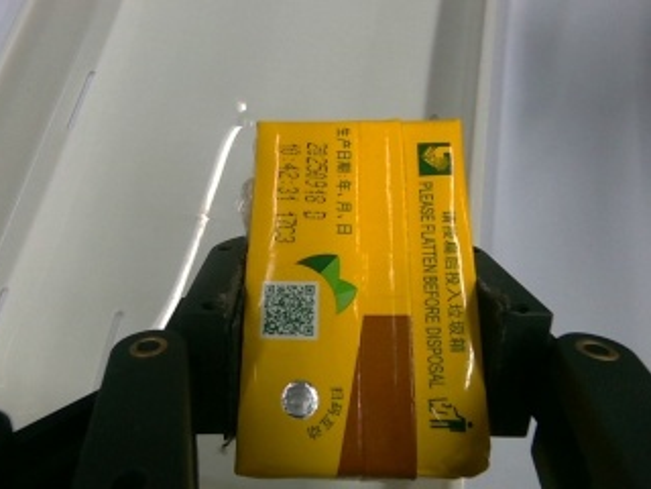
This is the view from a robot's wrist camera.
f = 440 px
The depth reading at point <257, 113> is 21 cm.
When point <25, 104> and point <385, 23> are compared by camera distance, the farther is point <385, 23>.
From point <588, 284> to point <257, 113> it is 16 cm.
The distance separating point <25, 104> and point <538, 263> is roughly 24 cm.
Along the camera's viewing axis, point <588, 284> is 19 cm out.
